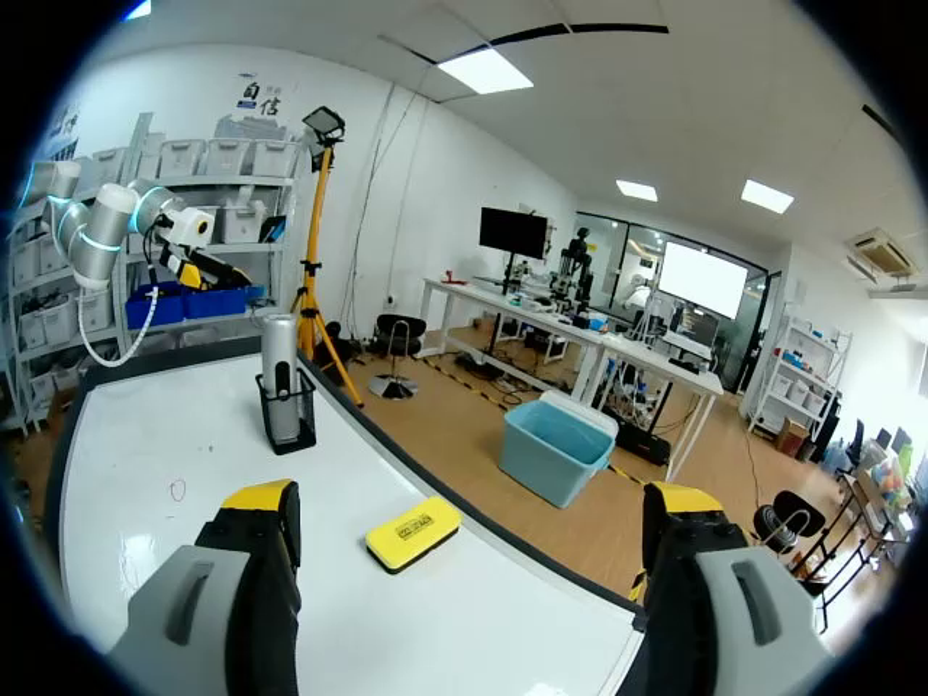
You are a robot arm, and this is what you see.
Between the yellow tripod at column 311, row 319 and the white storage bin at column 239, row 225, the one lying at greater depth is the yellow tripod.
